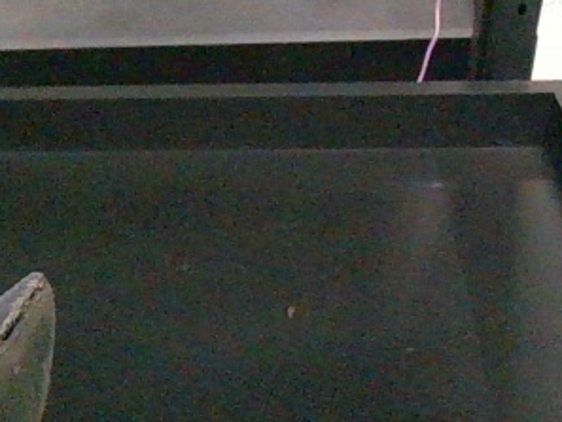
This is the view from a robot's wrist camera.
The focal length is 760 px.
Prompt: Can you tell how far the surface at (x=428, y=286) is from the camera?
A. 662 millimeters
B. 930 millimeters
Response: A

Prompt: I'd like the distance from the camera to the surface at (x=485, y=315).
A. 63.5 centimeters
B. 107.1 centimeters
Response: A

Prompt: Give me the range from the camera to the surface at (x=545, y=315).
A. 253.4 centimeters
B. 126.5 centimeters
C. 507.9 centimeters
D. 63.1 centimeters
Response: D

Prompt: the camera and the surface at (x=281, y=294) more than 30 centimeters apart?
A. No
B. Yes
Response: B

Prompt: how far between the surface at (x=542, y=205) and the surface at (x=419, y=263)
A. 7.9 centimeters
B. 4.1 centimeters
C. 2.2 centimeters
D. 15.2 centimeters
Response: D

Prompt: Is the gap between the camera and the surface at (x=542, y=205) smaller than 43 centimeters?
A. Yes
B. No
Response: B

